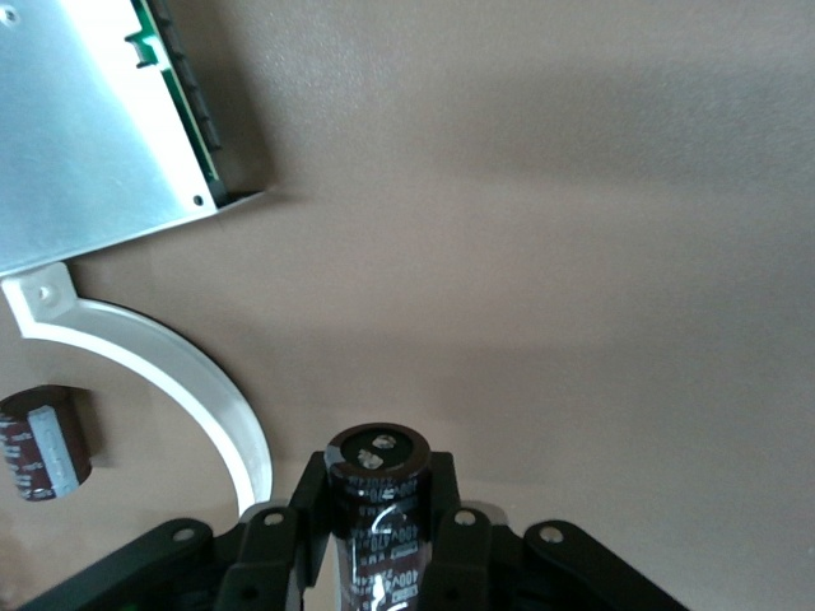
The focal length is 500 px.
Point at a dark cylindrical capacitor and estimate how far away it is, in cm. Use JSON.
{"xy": [41, 433], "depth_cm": 21.7}
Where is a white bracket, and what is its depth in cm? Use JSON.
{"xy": [49, 311], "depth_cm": 19.9}
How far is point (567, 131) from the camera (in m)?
0.167
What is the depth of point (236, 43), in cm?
16.7
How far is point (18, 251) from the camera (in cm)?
16.5
